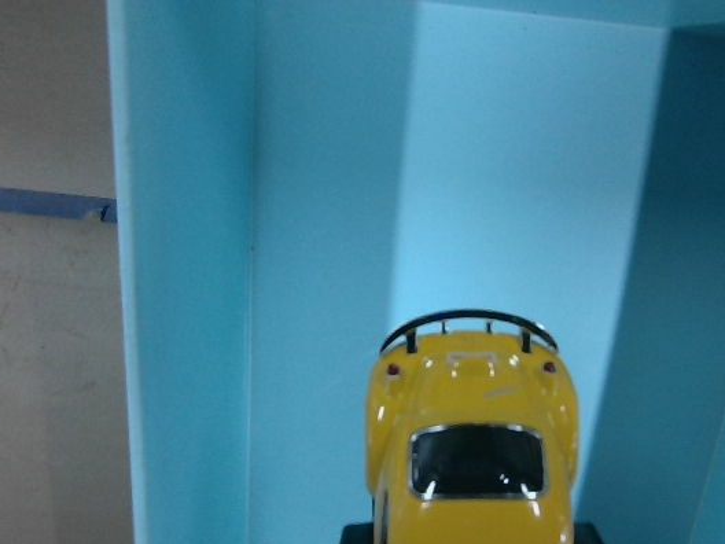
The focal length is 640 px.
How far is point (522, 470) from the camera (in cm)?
12.1
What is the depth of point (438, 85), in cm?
24.7
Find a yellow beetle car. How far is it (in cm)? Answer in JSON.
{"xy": [474, 419], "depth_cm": 12.5}
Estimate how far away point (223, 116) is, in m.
0.219
